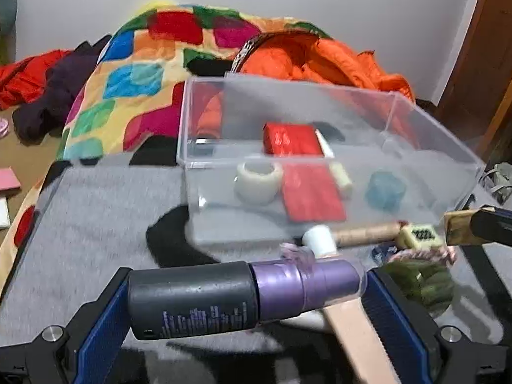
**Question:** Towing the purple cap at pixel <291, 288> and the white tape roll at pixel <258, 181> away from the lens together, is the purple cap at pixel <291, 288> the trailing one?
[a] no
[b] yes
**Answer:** b

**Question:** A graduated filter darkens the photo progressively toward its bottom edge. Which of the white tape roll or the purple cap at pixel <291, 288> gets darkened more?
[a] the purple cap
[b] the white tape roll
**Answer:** a

